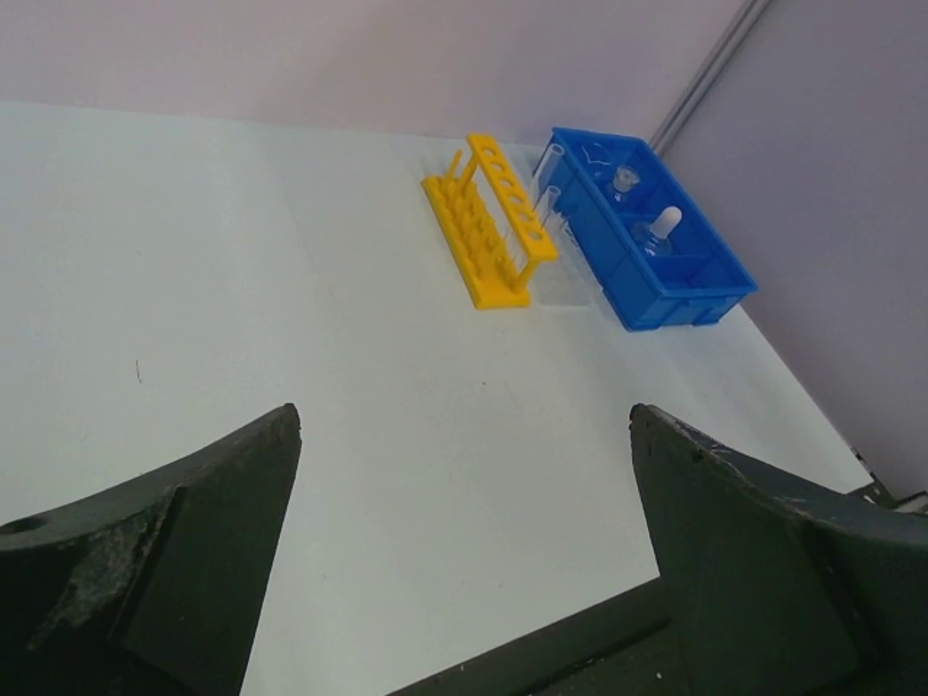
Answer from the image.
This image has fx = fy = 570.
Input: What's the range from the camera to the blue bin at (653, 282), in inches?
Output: 28.5 inches
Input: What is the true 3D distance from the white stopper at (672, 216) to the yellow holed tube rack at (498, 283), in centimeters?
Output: 28.6 centimeters
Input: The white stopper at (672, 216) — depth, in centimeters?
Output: 79.9 centimeters
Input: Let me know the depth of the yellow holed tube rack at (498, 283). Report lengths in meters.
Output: 0.713 meters
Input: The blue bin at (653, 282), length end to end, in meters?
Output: 0.374 meters
